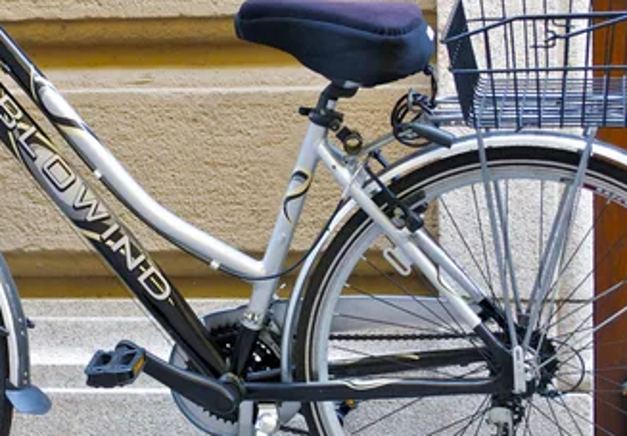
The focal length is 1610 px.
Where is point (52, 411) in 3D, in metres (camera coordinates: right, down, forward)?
(-0.62, 0.46, 3.84)

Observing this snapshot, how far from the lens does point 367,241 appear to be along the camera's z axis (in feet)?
11.0

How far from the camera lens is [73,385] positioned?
3.87 metres

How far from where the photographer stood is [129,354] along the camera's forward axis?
11.1ft

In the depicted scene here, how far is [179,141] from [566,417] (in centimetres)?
112

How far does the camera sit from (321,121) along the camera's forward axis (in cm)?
331

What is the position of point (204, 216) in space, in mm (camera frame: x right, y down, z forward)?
(-265, -5, 3897)

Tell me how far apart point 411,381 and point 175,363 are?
20.7 inches

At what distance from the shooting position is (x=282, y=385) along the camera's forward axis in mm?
3381

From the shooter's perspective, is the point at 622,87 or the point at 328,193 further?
the point at 328,193

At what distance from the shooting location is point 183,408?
11.5 ft

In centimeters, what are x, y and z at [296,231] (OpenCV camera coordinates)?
(-4, 3, 373)

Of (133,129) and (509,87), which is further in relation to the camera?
(133,129)

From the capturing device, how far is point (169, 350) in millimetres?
3760

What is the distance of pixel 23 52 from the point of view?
3.59m

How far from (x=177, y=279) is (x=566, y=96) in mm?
1145

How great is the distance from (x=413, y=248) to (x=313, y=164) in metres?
0.27

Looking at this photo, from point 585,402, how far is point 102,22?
4.82ft

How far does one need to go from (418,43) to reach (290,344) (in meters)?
0.70

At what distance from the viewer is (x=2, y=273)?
340 centimetres
